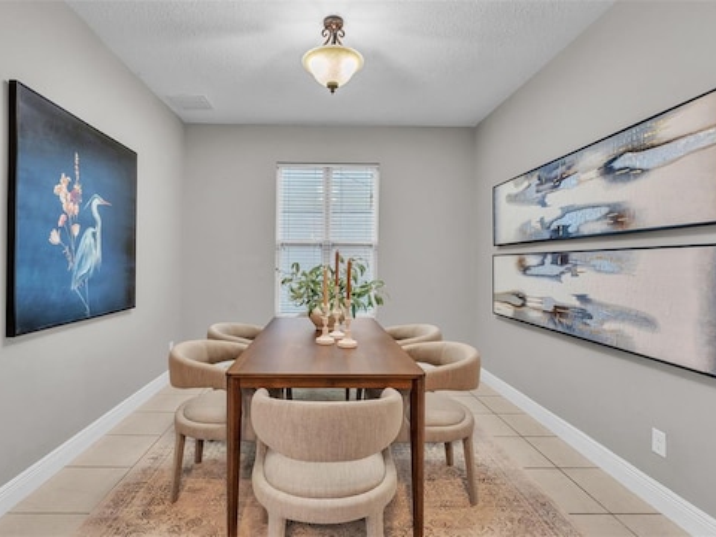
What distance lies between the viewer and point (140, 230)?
131 inches

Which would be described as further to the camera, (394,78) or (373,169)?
(373,169)

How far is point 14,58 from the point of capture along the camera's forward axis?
1890mm

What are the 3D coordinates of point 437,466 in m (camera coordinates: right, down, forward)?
(0.46, 1.17, 2.46)

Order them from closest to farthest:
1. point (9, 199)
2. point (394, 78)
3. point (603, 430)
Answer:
point (9, 199)
point (603, 430)
point (394, 78)

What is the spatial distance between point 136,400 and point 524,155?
12.5 ft

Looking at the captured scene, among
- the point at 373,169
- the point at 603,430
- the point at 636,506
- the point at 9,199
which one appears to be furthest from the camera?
the point at 373,169

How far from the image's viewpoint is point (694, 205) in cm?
196

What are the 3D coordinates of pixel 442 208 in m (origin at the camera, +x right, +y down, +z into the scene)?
(0.92, -0.67, 4.62)

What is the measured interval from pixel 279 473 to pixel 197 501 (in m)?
0.85

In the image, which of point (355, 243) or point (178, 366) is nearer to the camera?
point (178, 366)

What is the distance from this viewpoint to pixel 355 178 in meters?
4.58

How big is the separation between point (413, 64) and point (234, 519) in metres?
3.13

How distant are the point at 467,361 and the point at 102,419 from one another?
247 centimetres

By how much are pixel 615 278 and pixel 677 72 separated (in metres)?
1.06

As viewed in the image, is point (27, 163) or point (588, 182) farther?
point (588, 182)

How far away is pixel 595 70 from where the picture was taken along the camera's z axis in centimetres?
269

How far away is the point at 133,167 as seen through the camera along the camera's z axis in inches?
122

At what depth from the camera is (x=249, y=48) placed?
2.82 metres

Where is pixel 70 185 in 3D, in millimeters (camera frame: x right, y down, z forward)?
(-1704, -491, 2279)

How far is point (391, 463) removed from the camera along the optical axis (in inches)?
63.1

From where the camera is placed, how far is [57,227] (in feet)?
7.09

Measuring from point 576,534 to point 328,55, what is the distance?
106 inches
